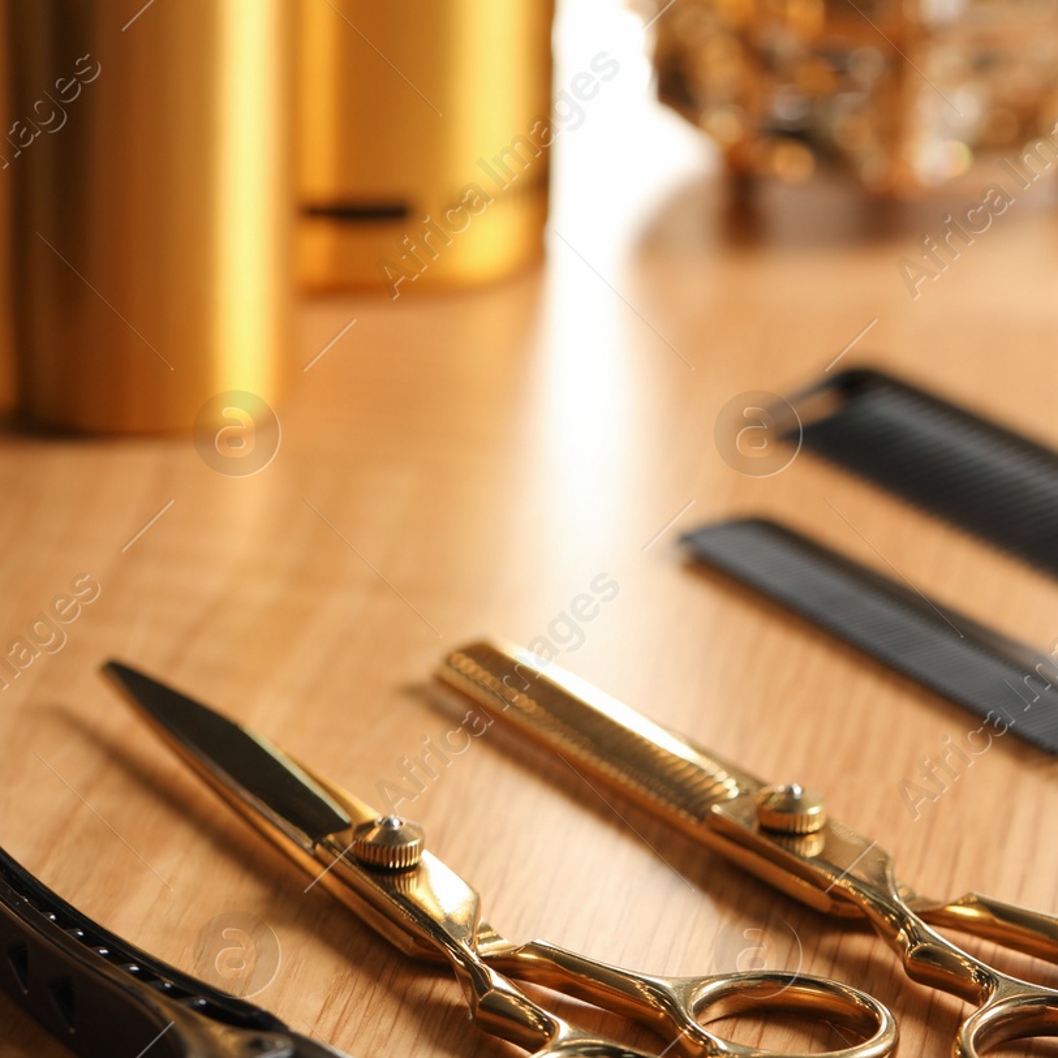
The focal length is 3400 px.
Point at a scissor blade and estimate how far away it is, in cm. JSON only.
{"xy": [236, 760], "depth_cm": 40.3}
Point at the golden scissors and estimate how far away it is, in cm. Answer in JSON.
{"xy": [915, 924], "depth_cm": 38.1}
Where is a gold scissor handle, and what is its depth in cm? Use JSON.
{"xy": [529, 1026], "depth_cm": 36.0}
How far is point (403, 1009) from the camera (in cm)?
37.6
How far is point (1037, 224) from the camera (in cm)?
61.7
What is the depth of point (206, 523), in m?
0.477
